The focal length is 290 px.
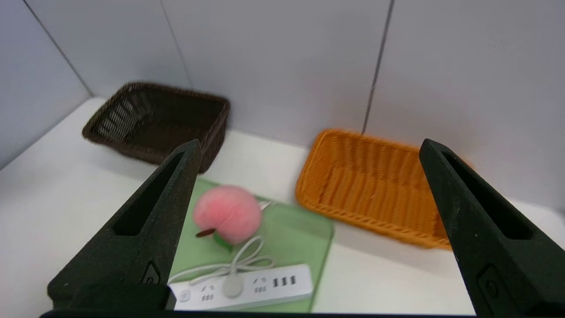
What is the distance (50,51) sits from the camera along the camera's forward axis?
28.73 inches

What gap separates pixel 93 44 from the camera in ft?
2.230

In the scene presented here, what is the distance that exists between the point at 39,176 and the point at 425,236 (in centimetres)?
82.9

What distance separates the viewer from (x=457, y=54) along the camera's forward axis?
0.409 metres

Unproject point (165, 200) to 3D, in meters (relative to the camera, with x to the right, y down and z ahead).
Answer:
(-0.035, 0.012, 0.084)

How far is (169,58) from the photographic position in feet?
2.054

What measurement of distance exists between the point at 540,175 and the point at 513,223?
0.587 meters

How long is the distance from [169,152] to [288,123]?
0.287 metres

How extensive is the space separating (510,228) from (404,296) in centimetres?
45.9

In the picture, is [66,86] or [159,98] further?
[66,86]

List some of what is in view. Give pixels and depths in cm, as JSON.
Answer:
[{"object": "orange basket", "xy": [375, 185], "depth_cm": 59.6}]

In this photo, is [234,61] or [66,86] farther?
[66,86]

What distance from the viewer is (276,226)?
21.68 inches

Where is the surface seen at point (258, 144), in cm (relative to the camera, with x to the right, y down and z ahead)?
(-6.5, -4.1, 69.6)

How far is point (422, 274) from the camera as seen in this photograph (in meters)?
0.486

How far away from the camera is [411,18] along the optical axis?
1.297 feet

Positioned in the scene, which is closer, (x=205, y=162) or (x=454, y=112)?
(x=454, y=112)

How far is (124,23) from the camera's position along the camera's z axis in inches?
23.37
